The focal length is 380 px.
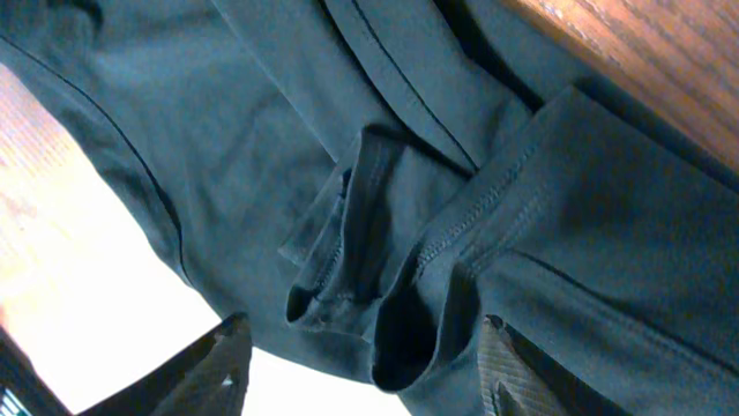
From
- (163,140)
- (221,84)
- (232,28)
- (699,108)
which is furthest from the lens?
(163,140)

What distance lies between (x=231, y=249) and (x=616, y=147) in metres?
0.175

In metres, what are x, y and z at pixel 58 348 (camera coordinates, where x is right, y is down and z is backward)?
(-0.271, 0.125, -0.326)

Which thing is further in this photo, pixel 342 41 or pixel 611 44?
pixel 342 41

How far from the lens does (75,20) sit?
200 mm

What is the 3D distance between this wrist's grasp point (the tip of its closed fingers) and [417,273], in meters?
0.056

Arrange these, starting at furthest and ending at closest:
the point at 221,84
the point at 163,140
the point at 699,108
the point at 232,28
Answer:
the point at 163,140 > the point at 221,84 > the point at 232,28 > the point at 699,108

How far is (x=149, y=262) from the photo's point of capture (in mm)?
245

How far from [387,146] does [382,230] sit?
0.032 meters

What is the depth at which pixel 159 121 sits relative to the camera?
0.202 metres

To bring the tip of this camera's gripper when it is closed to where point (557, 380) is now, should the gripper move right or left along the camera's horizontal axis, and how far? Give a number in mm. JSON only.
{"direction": "right", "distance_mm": 32}

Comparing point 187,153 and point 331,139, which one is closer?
point 331,139

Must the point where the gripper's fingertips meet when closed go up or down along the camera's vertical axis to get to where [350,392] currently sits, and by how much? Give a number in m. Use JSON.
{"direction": "down", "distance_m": 0.069}

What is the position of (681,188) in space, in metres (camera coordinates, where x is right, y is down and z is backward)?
(0.097, -0.005, -0.114)

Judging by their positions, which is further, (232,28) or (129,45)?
(129,45)

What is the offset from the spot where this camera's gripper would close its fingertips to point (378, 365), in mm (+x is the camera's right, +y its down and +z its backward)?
(5, 24, -43)

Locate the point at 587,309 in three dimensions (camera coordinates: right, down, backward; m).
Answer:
(0.076, 0.035, -0.127)

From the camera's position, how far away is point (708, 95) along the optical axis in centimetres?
11.6

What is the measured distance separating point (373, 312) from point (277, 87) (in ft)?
0.350

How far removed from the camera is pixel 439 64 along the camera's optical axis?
0.426 feet

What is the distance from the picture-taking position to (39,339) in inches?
13.16

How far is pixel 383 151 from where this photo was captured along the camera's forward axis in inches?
5.48

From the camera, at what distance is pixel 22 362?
362mm

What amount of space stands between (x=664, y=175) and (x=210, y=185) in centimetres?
19.5

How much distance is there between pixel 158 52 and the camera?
0.184 meters

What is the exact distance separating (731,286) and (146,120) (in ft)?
0.856

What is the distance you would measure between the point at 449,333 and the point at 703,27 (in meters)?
0.125
